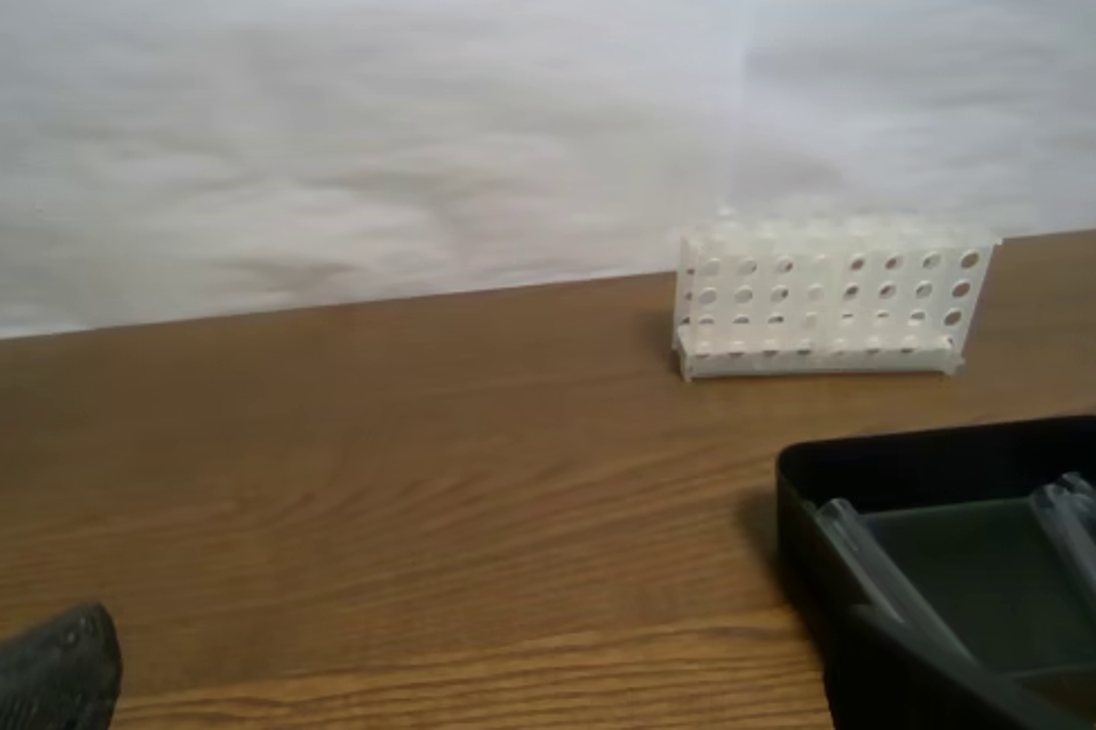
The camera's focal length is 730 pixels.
The white rack is approximately 0.099 meters in width.
The range from the camera to the white rack is 0.464 meters.
Measured along its longest side, the white rack is about 0.187 meters.
